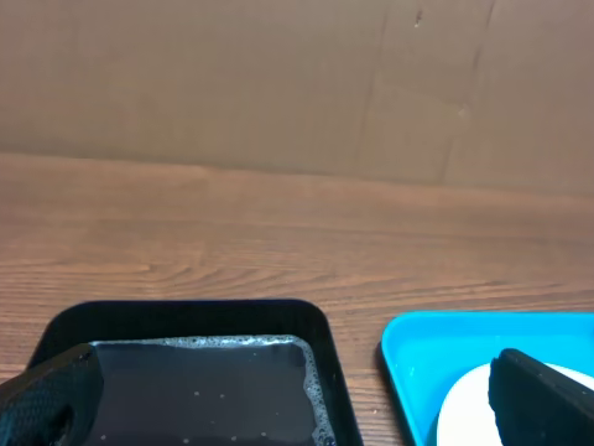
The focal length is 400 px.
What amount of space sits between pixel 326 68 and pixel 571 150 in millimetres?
424

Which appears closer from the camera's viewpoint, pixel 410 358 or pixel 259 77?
pixel 410 358

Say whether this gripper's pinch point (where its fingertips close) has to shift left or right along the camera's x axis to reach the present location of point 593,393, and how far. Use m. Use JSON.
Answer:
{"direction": "right", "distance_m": 0.053}

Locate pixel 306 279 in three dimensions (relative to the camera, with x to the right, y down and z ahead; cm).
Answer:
(0.9, 5.5, 39.5)

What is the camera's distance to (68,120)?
539 millimetres

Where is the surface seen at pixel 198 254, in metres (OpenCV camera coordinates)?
(-0.100, 0.032, 0.409)

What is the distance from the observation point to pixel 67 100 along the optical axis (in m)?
0.526

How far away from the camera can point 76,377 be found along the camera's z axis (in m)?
0.084

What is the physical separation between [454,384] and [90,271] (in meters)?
0.325

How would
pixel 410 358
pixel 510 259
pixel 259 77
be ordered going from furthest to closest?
1. pixel 259 77
2. pixel 510 259
3. pixel 410 358

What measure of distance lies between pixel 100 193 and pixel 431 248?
1.329ft

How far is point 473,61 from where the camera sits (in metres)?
0.551

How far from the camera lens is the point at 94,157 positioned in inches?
22.40

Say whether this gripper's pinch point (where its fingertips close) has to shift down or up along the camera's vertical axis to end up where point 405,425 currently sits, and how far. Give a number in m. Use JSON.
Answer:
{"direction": "down", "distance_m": 0.097}

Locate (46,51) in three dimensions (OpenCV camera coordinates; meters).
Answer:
(-0.310, -0.212, 0.494)

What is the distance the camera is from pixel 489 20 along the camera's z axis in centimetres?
52.7

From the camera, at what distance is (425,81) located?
558mm

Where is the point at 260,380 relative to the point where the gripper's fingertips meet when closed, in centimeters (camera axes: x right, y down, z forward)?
(-2.5, 7.7, 18.8)

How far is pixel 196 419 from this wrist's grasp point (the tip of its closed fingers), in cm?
19.2

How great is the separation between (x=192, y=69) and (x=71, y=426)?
0.509m

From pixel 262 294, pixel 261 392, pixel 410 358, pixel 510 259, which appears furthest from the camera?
pixel 510 259

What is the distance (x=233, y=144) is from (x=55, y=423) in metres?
0.524

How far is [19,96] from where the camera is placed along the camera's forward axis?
518mm

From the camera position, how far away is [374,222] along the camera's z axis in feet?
1.674

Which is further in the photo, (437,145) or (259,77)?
(437,145)

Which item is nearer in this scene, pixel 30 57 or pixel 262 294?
pixel 262 294

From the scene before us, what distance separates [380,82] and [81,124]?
413 mm
